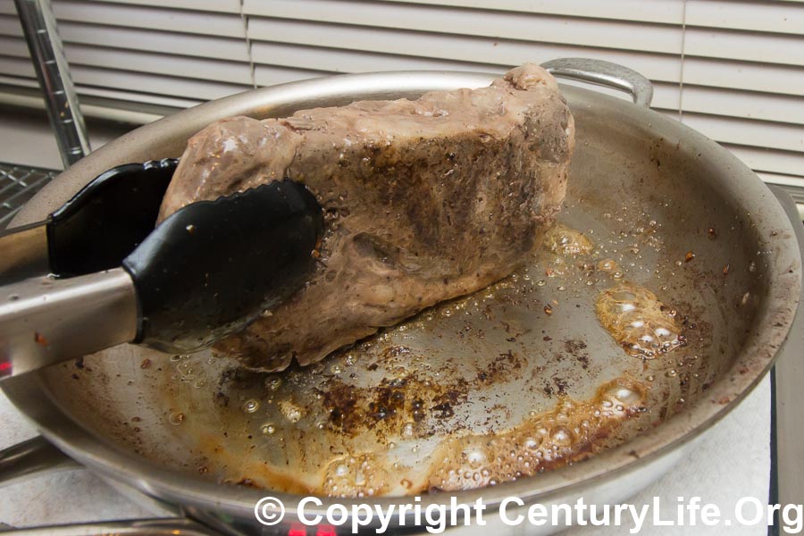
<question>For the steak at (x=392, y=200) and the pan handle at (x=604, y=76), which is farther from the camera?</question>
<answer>the pan handle</answer>
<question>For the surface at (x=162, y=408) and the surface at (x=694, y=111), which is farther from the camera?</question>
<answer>the surface at (x=694, y=111)</answer>
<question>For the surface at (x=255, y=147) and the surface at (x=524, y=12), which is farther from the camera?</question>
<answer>the surface at (x=524, y=12)</answer>
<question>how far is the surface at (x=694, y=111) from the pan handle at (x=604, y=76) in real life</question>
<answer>around 150 mm</answer>
